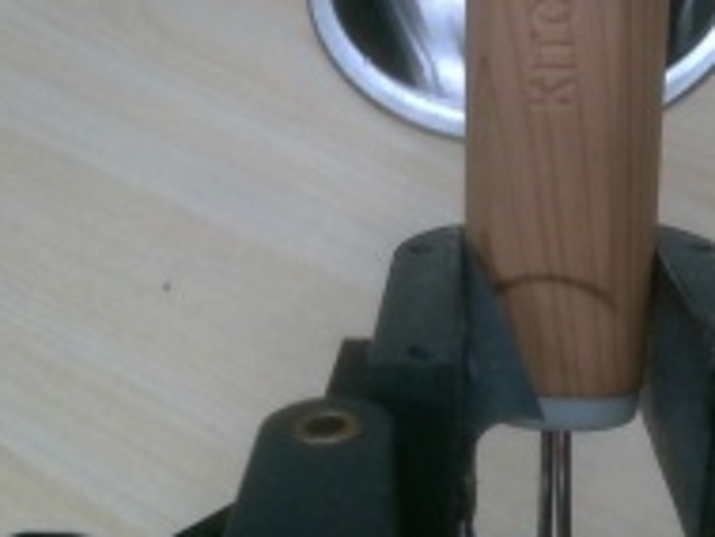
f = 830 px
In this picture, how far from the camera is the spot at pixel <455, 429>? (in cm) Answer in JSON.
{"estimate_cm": 7.6}
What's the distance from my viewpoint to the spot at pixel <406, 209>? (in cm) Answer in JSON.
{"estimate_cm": 23.2}
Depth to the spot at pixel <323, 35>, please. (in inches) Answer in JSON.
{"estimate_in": 10.0}
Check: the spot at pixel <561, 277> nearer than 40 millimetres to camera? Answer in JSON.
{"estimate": false}
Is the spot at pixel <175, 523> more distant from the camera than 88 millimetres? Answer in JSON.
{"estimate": true}
